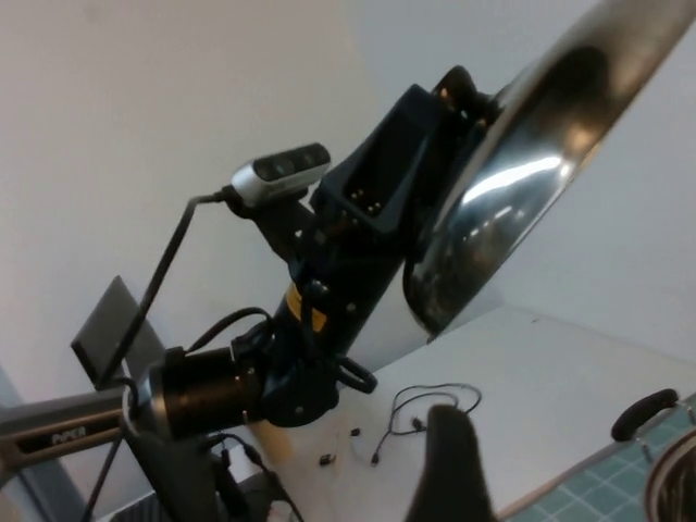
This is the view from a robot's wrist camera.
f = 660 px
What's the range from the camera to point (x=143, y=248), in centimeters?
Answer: roughly 106.7 cm
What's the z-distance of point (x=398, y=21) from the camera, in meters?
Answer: roughly 1.130 m
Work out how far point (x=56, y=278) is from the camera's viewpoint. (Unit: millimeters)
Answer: roughly 1014 mm
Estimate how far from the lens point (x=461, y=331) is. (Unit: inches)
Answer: roughly 52.6 in
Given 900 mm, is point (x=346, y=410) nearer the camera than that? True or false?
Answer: false
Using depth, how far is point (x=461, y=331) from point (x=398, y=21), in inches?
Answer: roughly 23.7 in
